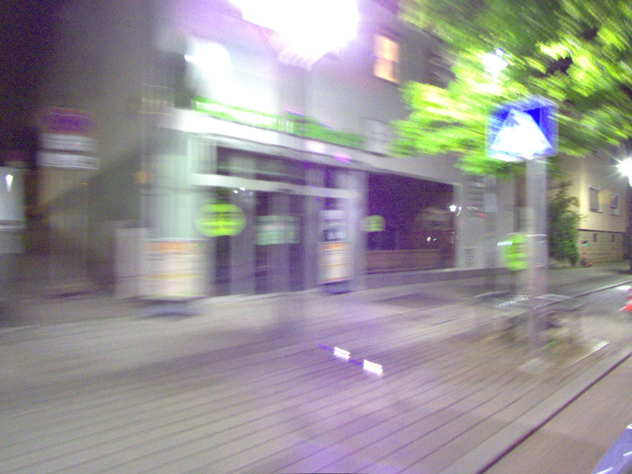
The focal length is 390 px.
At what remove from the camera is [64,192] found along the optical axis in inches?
619

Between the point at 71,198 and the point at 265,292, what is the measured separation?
9.41 meters

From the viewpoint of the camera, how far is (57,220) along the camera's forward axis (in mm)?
16808

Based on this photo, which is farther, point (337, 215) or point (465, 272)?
point (465, 272)

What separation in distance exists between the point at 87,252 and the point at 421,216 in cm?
1043

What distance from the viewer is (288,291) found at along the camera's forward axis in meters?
8.76

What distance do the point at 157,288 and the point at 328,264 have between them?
12.7 ft

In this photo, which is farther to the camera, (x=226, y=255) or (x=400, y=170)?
(x=226, y=255)

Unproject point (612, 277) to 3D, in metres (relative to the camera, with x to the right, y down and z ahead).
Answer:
(10.12, 1.34, 13.12)

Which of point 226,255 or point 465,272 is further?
point 226,255

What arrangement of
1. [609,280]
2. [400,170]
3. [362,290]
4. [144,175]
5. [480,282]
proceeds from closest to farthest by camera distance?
1. [144,175]
2. [362,290]
3. [400,170]
4. [480,282]
5. [609,280]

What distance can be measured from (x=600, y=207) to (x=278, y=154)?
70.7 ft

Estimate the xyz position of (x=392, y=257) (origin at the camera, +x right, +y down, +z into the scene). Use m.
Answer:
(2.09, 0.53, 10.68)

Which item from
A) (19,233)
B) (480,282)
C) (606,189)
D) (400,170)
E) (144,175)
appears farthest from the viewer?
(606,189)

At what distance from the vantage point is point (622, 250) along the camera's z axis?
935 inches

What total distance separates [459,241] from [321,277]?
532 cm

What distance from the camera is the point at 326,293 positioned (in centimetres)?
885

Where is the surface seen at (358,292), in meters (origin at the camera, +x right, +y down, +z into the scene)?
(1.00, 1.22, 9.04)

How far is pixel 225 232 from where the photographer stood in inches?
303

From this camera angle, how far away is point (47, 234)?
14.9m

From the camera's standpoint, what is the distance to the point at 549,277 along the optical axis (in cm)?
1292

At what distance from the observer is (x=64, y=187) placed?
15719 mm

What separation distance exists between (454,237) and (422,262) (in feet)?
5.90
